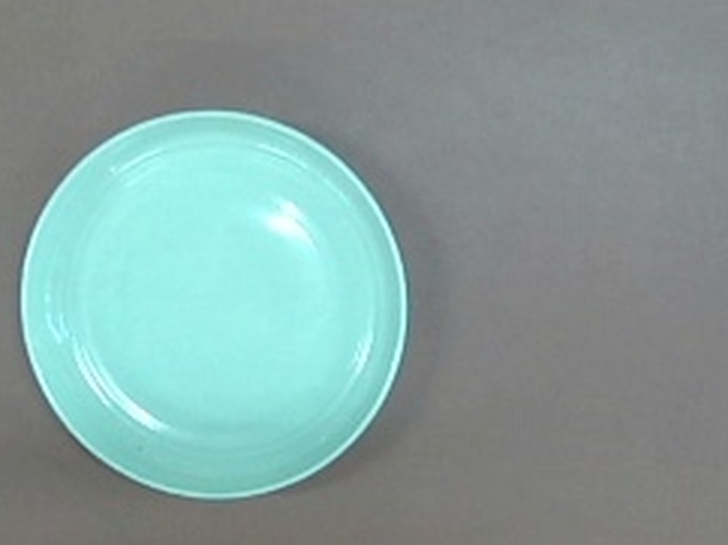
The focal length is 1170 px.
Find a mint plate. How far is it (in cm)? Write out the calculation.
Position in the image: (215, 302)
Endpoints: (19, 305), (407, 305)
Apparent size = 407 - 19 = 388 px
Actual size ≈ 20.0 cm
Distance from the camera = focal length × actual size / apparent size = 1170 × 20.0 / 388 = 60.3 cm
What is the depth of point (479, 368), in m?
0.624
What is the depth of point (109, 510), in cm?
63.7
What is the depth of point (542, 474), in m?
0.632
